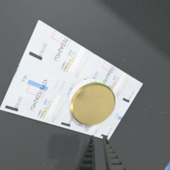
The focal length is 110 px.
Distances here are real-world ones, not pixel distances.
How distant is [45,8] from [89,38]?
90 mm

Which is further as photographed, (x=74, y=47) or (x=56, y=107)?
(x=56, y=107)

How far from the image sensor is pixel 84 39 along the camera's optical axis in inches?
8.51

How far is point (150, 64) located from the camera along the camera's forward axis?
0.26m

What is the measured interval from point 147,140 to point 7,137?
38.5 cm

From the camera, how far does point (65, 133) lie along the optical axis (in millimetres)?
268

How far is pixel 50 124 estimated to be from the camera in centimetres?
25.4

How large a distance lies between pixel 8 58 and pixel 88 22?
15.7 cm

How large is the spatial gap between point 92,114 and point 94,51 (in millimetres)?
128

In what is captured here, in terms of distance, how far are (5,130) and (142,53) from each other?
34.5 centimetres

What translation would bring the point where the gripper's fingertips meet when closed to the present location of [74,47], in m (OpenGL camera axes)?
(-0.035, 0.129, -0.059)

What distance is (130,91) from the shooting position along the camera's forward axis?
24.0cm

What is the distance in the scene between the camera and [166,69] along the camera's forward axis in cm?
27.7

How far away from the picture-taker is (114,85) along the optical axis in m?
0.23

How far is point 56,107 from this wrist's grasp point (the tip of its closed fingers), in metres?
0.11

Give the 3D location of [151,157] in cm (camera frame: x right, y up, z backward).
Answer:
(23.6, -25.8, -36.9)

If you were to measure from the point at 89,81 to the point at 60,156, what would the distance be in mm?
223

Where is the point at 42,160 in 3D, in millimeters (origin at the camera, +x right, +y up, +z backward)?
(-105, -186, -276)

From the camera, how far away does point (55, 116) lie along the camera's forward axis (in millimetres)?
221

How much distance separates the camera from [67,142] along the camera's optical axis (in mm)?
277

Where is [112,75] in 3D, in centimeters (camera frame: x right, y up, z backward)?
(5.6, 1.9, -22.0)
